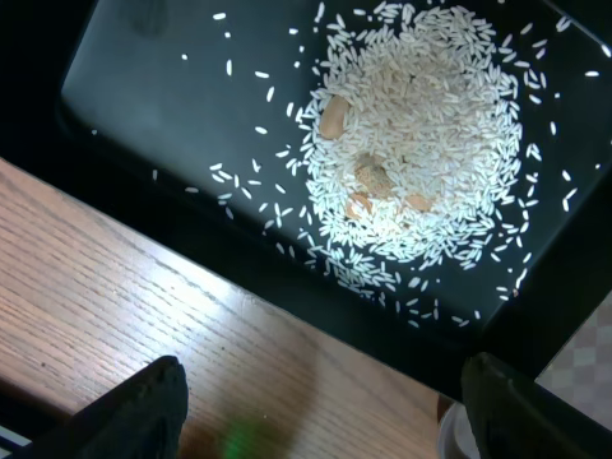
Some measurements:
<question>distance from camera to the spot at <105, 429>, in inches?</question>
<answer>2.6 inches</answer>
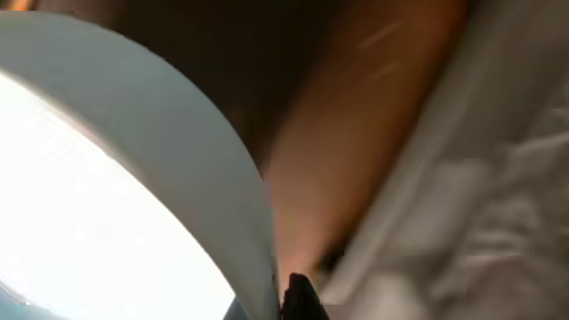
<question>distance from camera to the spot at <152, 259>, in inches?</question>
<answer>4.8 inches</answer>
